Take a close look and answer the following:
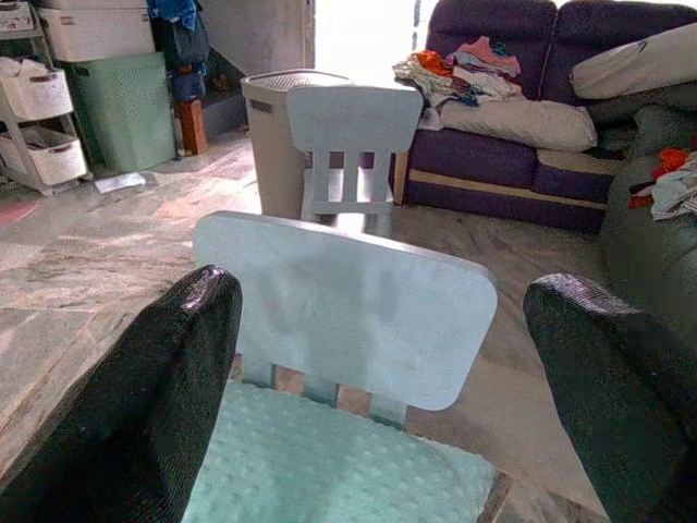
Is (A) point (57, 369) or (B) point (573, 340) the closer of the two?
(B) point (573, 340)

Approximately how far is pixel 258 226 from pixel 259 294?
90mm

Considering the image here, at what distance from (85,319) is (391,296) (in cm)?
120.3

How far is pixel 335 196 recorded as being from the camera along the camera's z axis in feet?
4.727

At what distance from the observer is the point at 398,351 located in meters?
0.532

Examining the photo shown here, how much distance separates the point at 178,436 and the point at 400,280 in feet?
1.468

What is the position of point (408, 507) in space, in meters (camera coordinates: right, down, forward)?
(0.063, 0.250, 0.438)

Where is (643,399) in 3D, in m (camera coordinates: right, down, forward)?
(0.043, 0.021, 0.064)

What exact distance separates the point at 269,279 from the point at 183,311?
49.0cm

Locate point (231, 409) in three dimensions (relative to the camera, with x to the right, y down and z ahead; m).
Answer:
(-0.137, 0.185, 0.532)

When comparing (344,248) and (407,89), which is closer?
(344,248)

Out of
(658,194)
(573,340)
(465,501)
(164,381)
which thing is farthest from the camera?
(658,194)

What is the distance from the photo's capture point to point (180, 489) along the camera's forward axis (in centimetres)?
7.0

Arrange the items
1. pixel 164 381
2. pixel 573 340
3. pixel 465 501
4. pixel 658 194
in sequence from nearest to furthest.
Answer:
1. pixel 164 381
2. pixel 573 340
3. pixel 465 501
4. pixel 658 194

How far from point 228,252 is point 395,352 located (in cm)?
24.5

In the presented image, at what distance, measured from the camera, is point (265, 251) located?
0.552 meters

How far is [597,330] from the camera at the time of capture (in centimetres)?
7.5

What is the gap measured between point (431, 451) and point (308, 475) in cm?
14.5

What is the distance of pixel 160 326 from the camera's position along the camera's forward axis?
0.237 feet

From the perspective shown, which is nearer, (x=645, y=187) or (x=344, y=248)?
(x=344, y=248)

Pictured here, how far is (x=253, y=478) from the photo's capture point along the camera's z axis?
0.449 meters

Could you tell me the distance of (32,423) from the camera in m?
1.051

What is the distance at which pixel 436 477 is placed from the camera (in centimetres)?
47.3
